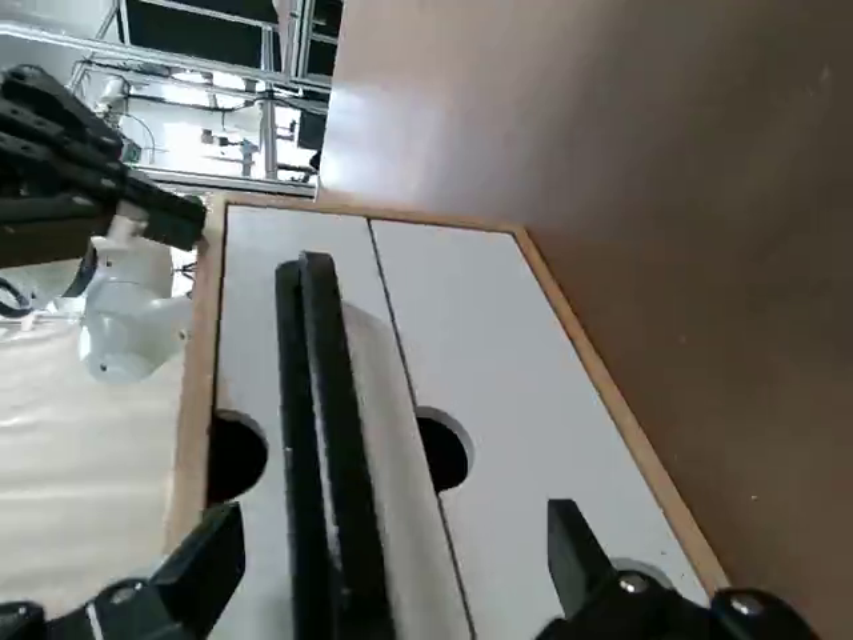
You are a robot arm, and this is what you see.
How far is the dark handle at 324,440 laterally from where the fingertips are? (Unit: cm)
2.5 centimeters left
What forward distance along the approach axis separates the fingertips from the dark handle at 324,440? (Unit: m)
0.010 meters
